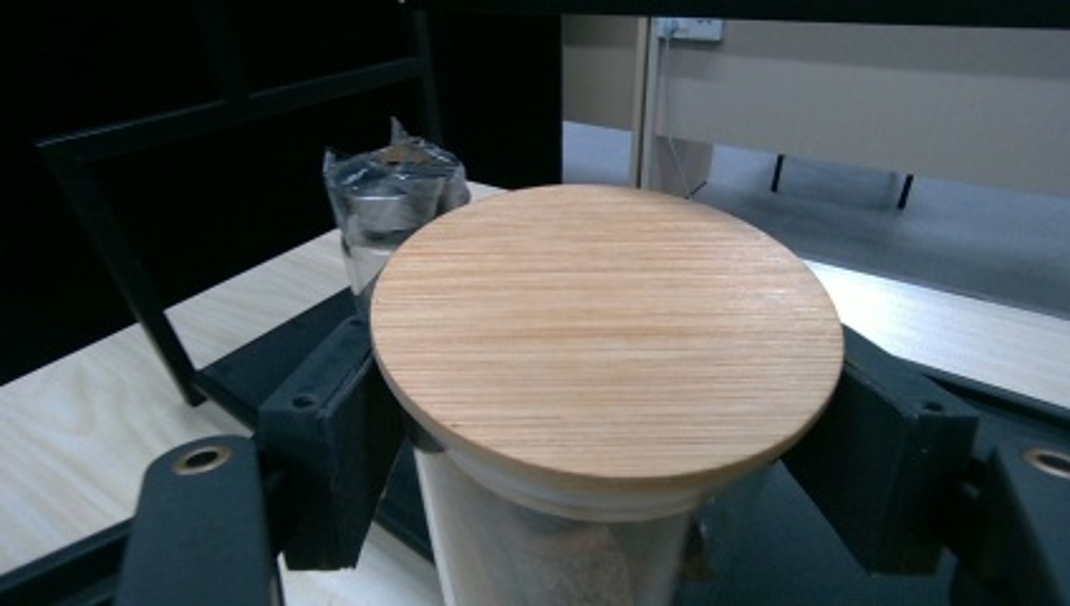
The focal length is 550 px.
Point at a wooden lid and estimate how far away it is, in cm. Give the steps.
Location: (606, 334)
Edge pixels: (374, 344), (841, 344)
Span in pixels = 841 − 374 = 467 px
Actual span ≈ 5.3 cm
Distance = focal length × actual span / span in pixels = 550 × 5.3 / 467 = 6.2 cm
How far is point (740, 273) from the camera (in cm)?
7.3
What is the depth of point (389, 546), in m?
0.21
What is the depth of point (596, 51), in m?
1.61
